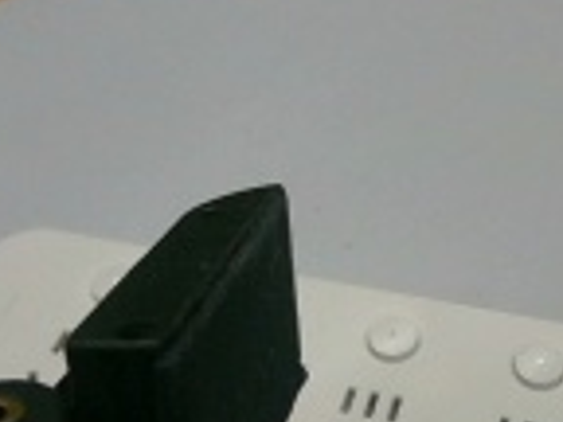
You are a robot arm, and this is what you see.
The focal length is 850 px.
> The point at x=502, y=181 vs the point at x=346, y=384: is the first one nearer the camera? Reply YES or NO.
NO
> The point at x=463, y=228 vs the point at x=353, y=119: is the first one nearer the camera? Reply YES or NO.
YES
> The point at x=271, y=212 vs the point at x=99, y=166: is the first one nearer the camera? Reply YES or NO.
YES
